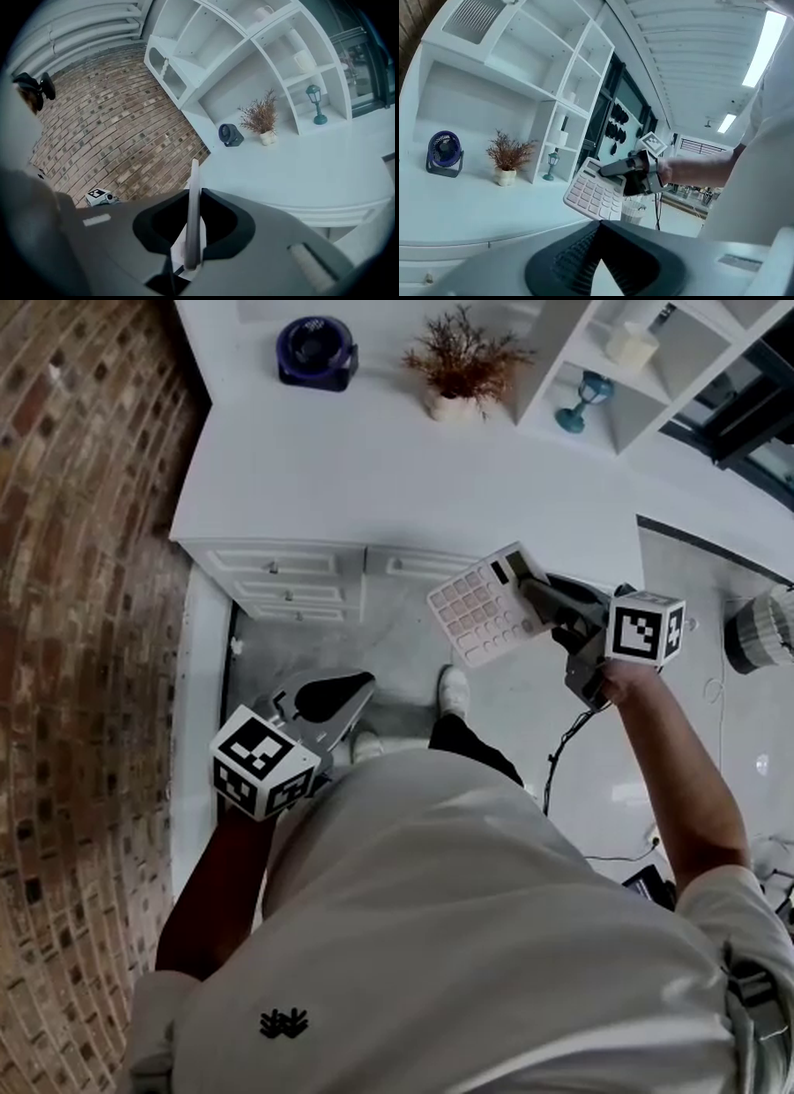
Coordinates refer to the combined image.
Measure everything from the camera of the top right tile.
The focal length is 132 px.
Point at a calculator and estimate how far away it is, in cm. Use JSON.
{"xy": [593, 191], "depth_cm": 27.4}
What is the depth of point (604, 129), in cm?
203.8
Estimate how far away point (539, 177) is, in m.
0.851
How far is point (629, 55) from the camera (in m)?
1.768
